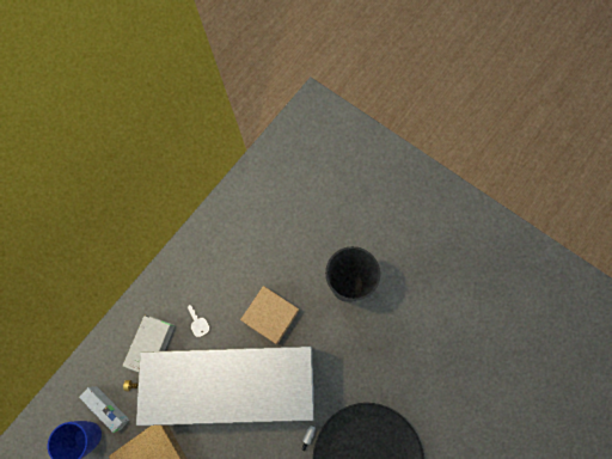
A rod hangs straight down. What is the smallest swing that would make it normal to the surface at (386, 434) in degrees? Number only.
0

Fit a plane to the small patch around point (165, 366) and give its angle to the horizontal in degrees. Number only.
0

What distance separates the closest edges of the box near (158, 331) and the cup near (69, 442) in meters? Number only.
0.08

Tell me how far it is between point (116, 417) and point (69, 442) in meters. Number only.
0.08

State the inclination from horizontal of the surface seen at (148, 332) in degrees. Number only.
0

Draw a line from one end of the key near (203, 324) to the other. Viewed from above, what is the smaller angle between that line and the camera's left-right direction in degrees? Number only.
60

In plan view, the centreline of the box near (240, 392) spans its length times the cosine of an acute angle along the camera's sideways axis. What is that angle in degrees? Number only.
2

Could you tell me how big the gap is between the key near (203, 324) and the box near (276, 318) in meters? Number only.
0.05

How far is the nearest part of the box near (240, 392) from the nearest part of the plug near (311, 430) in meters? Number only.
0.02

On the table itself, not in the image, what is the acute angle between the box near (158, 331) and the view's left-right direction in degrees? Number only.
70

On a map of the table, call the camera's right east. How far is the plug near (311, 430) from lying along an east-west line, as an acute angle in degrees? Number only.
66

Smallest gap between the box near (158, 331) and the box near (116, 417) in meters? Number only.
0.05

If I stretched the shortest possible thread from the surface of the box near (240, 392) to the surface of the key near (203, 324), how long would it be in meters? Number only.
0.02

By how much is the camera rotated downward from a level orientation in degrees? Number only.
75

